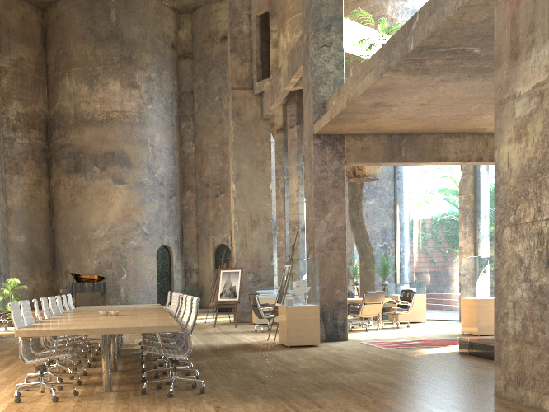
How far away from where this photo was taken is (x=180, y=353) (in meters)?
7.55

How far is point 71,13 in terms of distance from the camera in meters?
27.1

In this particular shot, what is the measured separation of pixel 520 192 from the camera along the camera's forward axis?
22.4ft

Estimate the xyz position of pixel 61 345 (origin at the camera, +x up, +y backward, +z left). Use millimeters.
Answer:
(-1720, -8749, 2659)

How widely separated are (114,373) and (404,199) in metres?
25.3

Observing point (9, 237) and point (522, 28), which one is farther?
point (9, 237)

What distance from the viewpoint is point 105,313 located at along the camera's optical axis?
946 cm

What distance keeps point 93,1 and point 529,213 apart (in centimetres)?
2328

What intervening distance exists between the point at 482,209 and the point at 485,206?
20cm

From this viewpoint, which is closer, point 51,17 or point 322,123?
point 322,123

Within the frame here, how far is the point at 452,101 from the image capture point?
11.8 m

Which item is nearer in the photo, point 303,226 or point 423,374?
point 423,374

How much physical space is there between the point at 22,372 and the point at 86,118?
59.6 feet

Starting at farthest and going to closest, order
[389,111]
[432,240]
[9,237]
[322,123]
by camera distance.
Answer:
[432,240]
[9,237]
[322,123]
[389,111]

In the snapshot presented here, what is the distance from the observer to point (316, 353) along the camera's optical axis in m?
11.5

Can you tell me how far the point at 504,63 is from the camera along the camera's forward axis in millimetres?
7238

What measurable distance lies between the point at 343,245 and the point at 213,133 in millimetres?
15133

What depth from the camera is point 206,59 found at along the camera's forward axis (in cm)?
2851

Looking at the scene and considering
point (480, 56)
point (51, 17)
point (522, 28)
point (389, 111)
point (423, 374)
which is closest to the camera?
point (522, 28)

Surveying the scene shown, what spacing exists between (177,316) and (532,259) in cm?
520

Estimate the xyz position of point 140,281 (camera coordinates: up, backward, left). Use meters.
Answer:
(-2.73, -26.27, 4.91)

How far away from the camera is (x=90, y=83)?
2670 centimetres

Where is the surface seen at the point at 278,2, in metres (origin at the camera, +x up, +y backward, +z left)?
(4.94, -19.12, -0.05)
